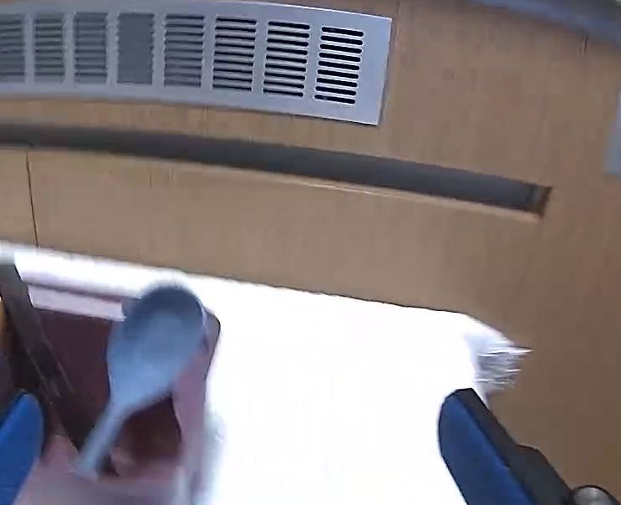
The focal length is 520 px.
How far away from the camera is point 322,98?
0.362 metres

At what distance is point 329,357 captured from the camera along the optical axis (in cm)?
36.6

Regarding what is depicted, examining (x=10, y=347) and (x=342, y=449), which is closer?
(x=10, y=347)

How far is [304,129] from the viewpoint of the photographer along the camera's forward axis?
373 mm

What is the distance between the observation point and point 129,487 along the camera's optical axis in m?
0.156

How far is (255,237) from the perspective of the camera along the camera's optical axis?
0.419m

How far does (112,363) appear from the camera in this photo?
201mm

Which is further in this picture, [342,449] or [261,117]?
[261,117]

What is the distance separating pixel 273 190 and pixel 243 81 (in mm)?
88

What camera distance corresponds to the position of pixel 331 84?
1.166ft

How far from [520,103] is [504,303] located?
176mm

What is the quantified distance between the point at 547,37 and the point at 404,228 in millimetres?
190

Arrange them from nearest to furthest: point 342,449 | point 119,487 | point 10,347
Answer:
1. point 119,487
2. point 10,347
3. point 342,449

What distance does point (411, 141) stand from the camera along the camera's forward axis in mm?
374

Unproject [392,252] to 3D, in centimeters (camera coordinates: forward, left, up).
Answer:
(42.0, -6.7, 0.0)

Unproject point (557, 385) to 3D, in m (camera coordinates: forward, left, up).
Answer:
(0.484, -0.262, -0.136)

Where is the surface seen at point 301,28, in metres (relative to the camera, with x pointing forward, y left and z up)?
(0.336, 0.003, 0.157)

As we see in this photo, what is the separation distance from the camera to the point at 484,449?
9.5 cm

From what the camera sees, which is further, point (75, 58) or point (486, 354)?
point (486, 354)

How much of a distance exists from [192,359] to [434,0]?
28.4cm

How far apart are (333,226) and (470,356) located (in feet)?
0.494

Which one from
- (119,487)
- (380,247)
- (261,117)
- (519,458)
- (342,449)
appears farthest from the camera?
(380,247)

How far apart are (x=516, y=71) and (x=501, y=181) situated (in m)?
0.089
